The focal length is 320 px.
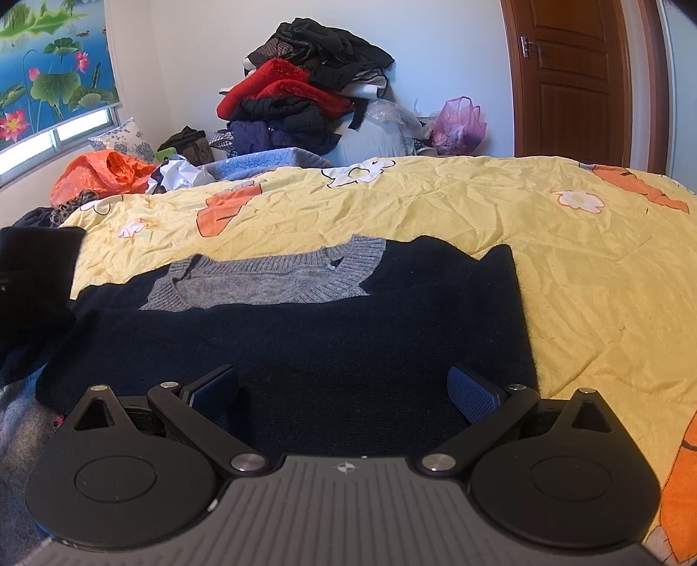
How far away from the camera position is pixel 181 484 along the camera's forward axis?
4.6 centimetres

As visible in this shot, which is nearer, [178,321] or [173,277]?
[178,321]

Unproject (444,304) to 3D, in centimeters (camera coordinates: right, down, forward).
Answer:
(5.6, 0.7, 17.6)

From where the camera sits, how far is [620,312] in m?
0.15

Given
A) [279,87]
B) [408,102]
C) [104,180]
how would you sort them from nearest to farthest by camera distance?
1. [104,180]
2. [279,87]
3. [408,102]

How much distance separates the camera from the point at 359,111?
4.965 ft

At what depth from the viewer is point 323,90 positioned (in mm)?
1413

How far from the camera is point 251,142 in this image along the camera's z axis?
1.32 m

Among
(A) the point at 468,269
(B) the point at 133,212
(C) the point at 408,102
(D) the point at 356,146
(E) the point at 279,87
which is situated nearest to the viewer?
(A) the point at 468,269

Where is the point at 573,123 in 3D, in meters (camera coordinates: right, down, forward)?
(1.462, -1.076, 1.474)

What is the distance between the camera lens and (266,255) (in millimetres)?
288

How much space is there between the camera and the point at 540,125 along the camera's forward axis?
1.57 metres

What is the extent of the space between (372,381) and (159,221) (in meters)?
0.43

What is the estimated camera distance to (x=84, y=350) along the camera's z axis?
16.3cm

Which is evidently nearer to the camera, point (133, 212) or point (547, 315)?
point (547, 315)

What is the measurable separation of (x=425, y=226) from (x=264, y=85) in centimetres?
143.6

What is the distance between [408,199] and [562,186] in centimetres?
19.6

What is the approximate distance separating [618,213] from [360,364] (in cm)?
32.3

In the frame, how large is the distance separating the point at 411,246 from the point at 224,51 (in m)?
2.54

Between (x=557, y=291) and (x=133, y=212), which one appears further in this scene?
(x=133, y=212)

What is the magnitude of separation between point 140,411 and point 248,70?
2095mm

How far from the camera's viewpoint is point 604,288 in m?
0.17

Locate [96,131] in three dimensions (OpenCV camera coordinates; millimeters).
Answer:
(-1794, -1161, 1615)
